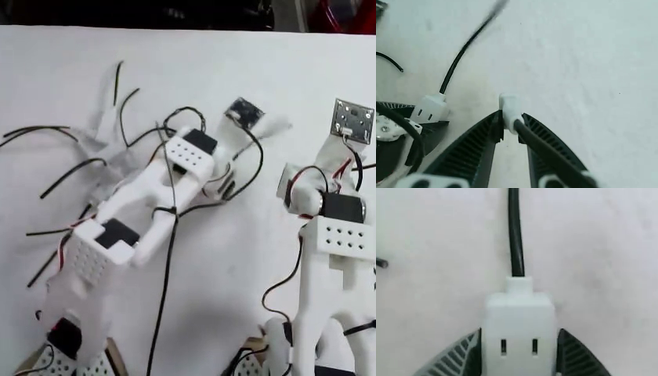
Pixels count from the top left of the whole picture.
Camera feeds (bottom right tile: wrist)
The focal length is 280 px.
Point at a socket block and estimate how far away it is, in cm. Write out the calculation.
Location: (518, 345)
Edges: (482, 344), (556, 344)
Apparent size = 556 - 482 = 74 px
Actual size: about 2.8 cm
Depth = focal length * actual size / apparent size = 280 * 2.8 / 74 = 10.6 cm
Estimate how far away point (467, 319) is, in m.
0.126
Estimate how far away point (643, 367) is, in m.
0.129
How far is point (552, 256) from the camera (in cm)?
11.9
